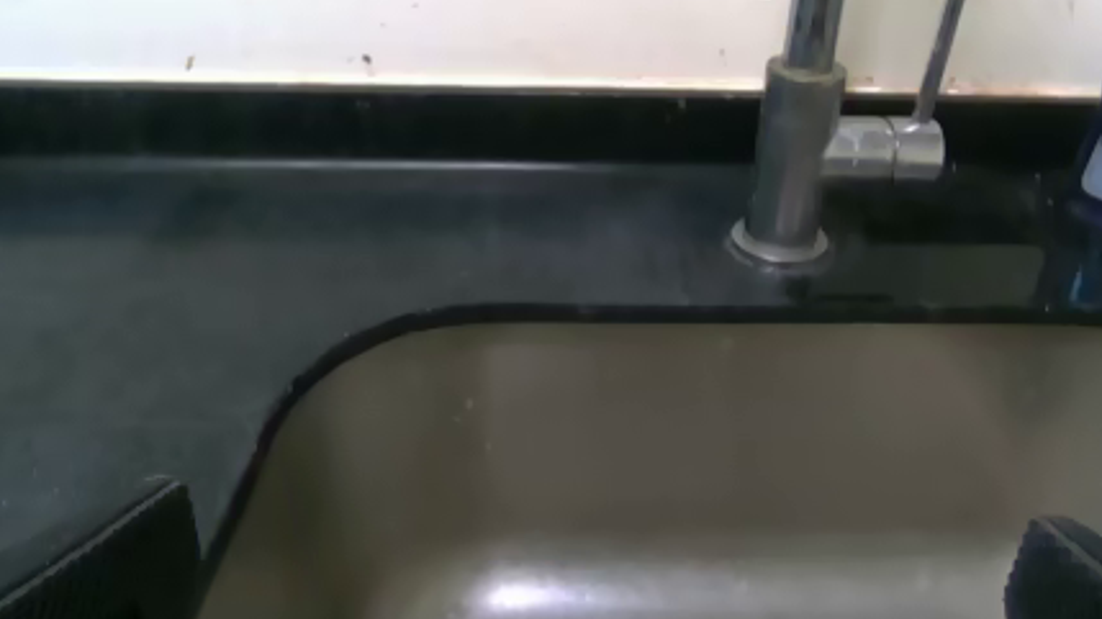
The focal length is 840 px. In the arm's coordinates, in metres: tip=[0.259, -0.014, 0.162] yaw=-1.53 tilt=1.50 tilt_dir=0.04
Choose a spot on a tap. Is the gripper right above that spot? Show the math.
Tap: pixel (815, 142)
Going straight down, the gripper lands: below the image
Error right in the image ≈ 0.095 m
Error up in the image ≈ 0.298 m
Image right, in the arm's axes = (cos(yaw), sin(yaw)) = (cos(-1.53), sin(-1.53)) = (0.041, -0.999)
Image up, in the arm's axes = (-sin(yaw), cos(yaw)) = (0.999, 0.041)
Move = error right · image right + error up · image up = 0.095 · (0.041, -0.999) + 0.298 · (0.999, 0.041) = (0.302, -0.083) m
Goal = tip + move = (0.259, -0.014) + (0.302, -0.083) = (0.561, -0.097) m
Length of the move = √(0.302² + (-0.083)²) = 0.313 m
Lined up (within 0.02 m)? 0.313 ≥ 0.02, so no
